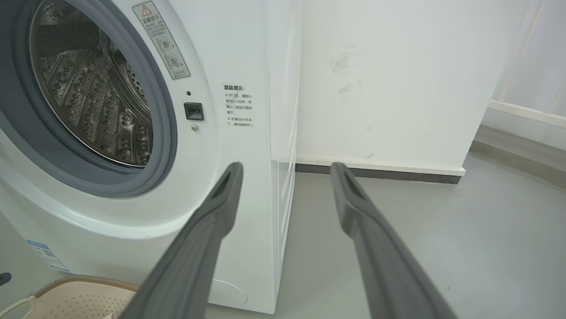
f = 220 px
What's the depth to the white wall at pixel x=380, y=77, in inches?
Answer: Maybe 30.3 inches.
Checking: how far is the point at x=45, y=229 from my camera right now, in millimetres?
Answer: 461 millimetres or so.
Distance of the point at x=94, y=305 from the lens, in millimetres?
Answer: I'd estimate 464 millimetres.
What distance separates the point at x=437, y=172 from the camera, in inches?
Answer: Estimated at 35.3 inches.
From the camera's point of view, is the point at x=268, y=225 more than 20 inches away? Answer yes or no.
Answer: no
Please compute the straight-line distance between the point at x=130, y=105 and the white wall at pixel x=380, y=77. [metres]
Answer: Close to 0.805 metres.
